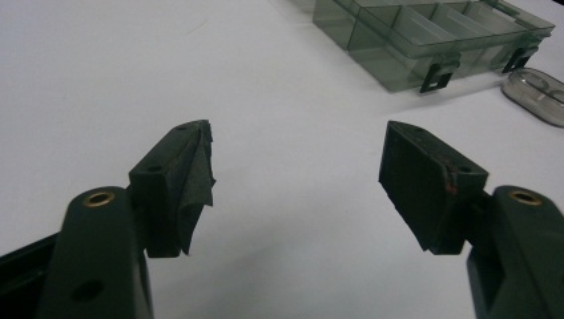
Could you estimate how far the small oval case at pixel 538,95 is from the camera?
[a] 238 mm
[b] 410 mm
[a]

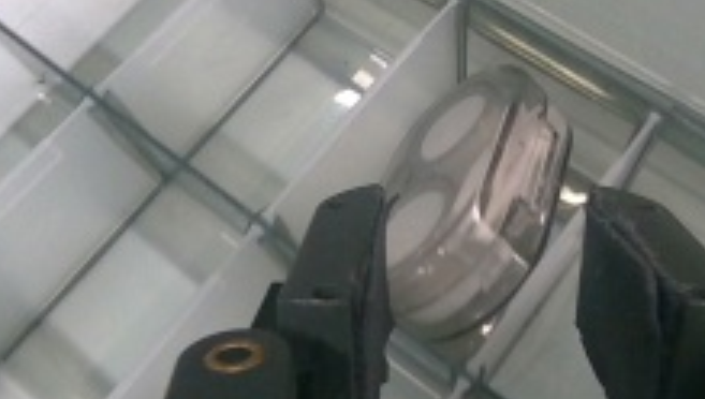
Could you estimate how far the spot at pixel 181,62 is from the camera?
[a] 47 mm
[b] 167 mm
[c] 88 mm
[b]

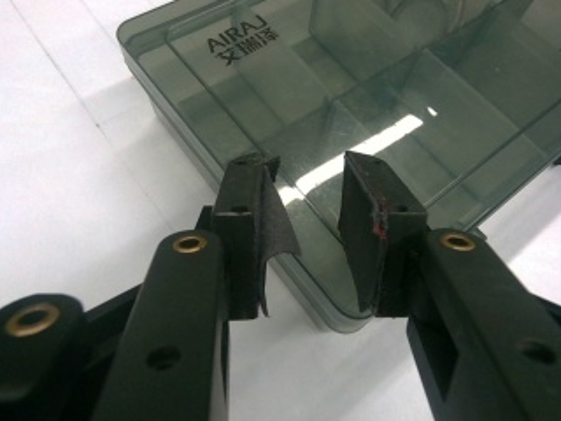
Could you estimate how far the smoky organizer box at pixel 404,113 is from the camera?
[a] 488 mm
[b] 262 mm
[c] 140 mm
[c]

